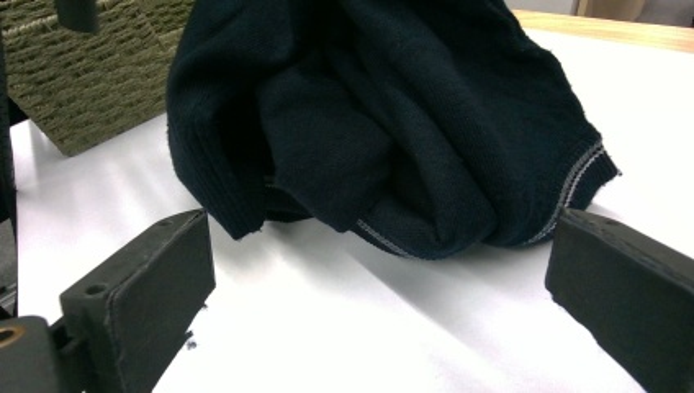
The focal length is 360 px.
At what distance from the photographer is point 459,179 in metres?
0.156

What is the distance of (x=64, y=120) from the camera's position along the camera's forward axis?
36.0 cm

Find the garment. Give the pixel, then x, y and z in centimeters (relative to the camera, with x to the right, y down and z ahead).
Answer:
(385,107), at (2.0, -4.4, 17.7)

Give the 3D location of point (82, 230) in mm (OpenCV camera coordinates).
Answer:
(-211, 27, 283)

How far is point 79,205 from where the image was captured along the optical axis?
31.0cm

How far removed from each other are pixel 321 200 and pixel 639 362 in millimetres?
127

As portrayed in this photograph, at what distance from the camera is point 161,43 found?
380mm

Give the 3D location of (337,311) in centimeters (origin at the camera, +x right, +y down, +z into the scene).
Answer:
(-0.4, 6.0, 18.5)

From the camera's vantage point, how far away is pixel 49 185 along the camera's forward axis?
0.345 metres

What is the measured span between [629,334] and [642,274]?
0.55 inches

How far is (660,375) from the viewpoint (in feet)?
0.219

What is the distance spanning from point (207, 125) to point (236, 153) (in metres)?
0.028

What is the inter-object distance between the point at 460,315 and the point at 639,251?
111 mm

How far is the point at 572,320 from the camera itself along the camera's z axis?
15.8cm

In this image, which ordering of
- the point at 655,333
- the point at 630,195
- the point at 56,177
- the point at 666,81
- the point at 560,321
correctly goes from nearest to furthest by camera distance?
the point at 655,333 < the point at 560,321 < the point at 630,195 < the point at 666,81 < the point at 56,177

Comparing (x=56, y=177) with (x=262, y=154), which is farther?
(x=56, y=177)

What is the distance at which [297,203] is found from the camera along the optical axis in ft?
0.739

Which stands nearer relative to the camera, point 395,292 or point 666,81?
point 395,292
